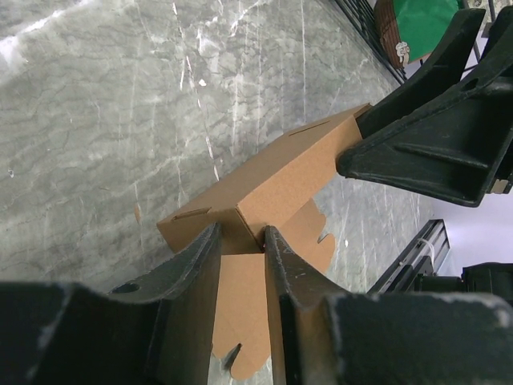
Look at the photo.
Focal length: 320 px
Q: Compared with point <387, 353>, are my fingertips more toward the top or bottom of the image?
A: top
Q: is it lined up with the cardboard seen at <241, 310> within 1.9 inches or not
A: no
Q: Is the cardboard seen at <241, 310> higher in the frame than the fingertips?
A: no
